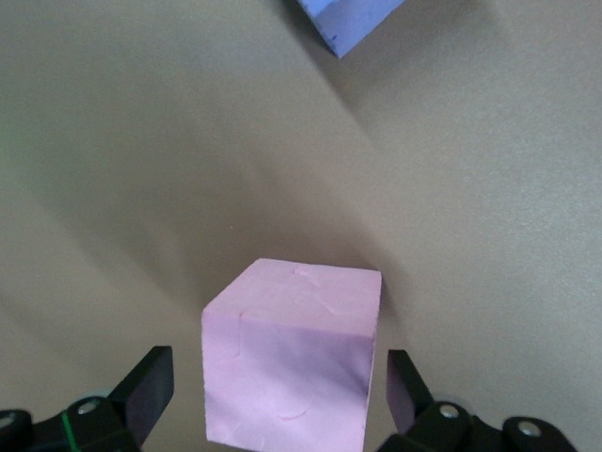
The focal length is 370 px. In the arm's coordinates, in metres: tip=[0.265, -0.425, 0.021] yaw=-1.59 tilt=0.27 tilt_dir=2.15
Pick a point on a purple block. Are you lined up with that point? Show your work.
Purple block: at (289, 331)
Spot straight below the gripper: (281, 368)
Gap right in the image ≈ 0.013 m
Gap up in the image ≈ 0.037 m
Image right, in the arm's axes = (cos(yaw), sin(yaw)) = (cos(-1.59), sin(-1.59)) = (-0.019, -1.000)
Image up, in the arm's axes = (-sin(yaw), cos(yaw)) = (1.000, -0.019)
Move = gap right × image right + gap up × image up = 0.013 × (-0.019, -1.000) + 0.037 × (1.000, -0.019) = (0.037, -0.014) m
Goal = tip + move = (0.265, -0.425) + (0.037, -0.014) = (0.302, -0.439) m
Length of the move = √(0.037² + (-0.014)²) = 0.040 m
Lined up (within 0.02 m)? 0.040 ≥ 0.02, so no
